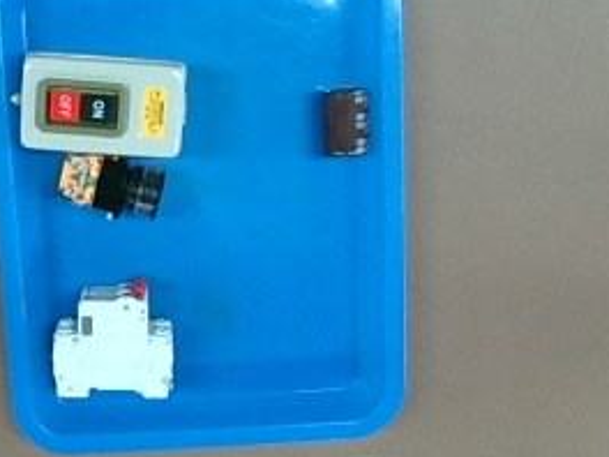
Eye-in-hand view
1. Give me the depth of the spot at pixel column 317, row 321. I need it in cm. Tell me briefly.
About 63.5 cm.
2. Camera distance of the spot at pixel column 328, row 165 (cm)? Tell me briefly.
Roughly 61.1 cm from the viewpoint.
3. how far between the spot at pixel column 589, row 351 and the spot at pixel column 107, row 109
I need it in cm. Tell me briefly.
About 38.3 cm, straight-line.
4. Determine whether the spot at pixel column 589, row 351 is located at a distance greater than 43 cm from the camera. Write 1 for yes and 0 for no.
1
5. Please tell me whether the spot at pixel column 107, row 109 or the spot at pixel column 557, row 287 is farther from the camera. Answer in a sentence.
The spot at pixel column 557, row 287 is more distant.
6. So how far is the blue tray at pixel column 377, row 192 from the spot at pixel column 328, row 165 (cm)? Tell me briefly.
Approximately 3.8 cm.
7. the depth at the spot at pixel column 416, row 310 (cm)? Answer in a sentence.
It's 64.7 cm away.
